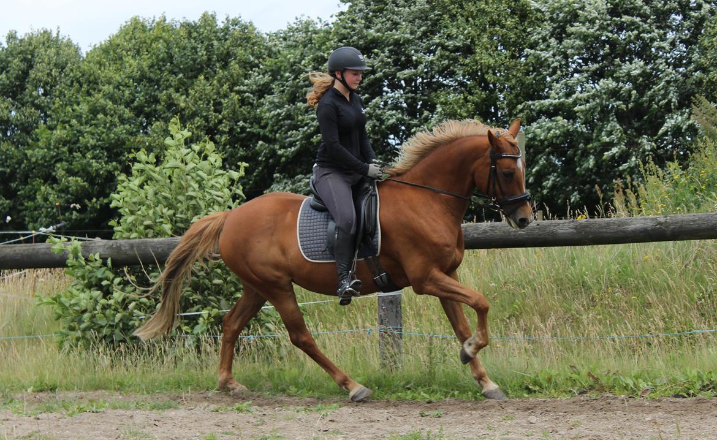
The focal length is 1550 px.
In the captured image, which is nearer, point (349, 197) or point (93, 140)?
point (349, 197)

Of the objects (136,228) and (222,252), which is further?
(136,228)

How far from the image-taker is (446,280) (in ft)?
40.8

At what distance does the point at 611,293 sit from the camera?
17.3m

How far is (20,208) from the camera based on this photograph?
2734 inches

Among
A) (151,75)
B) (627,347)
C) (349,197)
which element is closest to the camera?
(349,197)

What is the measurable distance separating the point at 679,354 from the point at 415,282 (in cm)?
302

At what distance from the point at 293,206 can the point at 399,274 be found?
1.31 m

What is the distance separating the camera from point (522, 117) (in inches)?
1946

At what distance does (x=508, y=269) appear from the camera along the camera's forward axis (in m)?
19.0

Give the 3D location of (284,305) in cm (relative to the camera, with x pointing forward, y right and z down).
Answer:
(1374, -66, 76)

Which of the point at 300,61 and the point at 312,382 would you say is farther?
the point at 300,61

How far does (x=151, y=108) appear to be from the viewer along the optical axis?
67.2m

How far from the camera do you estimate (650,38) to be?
46844 millimetres

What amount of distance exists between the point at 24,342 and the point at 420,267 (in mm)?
6651

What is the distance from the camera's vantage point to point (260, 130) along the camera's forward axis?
6091cm

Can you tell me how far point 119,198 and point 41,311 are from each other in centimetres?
333

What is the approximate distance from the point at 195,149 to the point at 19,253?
2.15 m

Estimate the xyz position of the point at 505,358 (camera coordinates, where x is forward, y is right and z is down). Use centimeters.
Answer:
(1405, 133, 125)

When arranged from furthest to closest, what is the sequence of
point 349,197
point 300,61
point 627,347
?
point 300,61 > point 627,347 > point 349,197

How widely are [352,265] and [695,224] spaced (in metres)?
3.04

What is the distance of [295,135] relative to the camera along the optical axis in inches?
2169

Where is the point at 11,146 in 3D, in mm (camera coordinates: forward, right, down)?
(69687, -15561, -3288)
